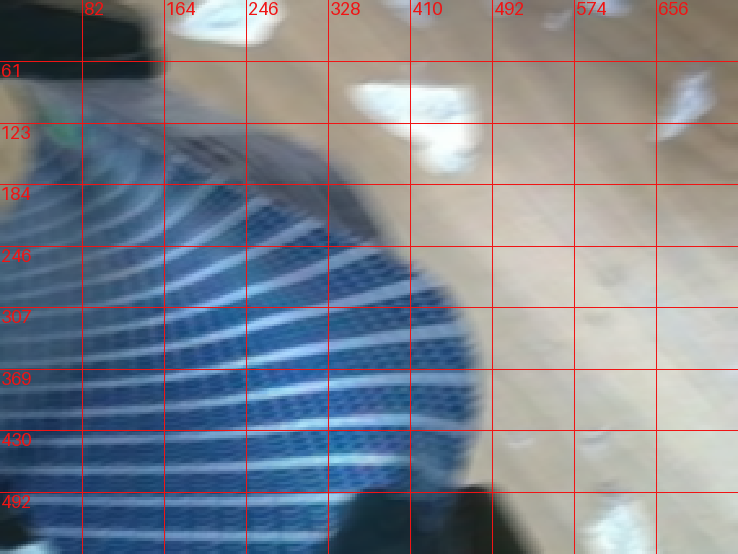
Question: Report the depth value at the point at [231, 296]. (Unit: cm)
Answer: Roughly 12.0 centimetres.

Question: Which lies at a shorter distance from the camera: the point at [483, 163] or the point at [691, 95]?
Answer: The point at [691, 95].

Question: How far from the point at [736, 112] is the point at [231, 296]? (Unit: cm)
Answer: Roughly 10.5 centimetres.

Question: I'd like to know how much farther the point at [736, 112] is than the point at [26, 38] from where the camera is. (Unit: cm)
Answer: Roughly 7.0 centimetres.

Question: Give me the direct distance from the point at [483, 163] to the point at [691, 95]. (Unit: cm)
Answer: Roughly 4.8 centimetres.

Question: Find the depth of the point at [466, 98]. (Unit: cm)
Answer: Roughly 22.4 centimetres.

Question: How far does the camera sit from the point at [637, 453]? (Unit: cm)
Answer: Roughly 20.9 centimetres.

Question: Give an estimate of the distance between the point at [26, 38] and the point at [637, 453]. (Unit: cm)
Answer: Roughly 14.0 centimetres.

